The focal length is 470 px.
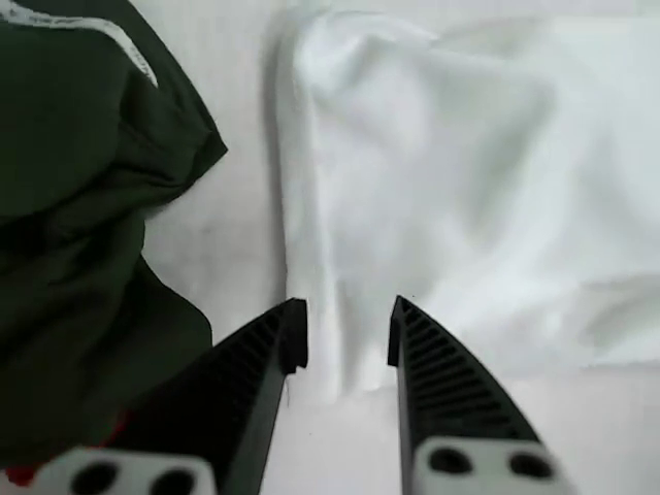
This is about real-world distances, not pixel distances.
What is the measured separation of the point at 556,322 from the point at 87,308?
0.16m

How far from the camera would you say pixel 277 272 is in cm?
18.4

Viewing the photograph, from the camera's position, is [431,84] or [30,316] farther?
[431,84]

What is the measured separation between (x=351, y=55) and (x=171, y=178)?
0.274 ft

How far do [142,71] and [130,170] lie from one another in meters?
0.04

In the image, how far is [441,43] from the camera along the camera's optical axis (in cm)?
17.8

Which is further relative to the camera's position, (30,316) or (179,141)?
(179,141)

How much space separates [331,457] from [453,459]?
120 millimetres

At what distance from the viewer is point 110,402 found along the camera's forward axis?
153mm

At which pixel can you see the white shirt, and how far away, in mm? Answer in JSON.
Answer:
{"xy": [433, 185], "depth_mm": 179}

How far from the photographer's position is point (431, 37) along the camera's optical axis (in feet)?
0.58

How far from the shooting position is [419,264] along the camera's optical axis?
180 mm

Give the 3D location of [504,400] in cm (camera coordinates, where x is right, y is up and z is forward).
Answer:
(3.5, -3.0, 9.0)

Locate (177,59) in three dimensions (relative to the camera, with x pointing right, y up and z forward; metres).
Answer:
(-0.055, 0.071, 0.184)

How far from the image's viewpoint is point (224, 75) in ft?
0.60

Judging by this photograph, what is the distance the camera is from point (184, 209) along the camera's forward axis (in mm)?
186

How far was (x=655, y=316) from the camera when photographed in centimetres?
17.5
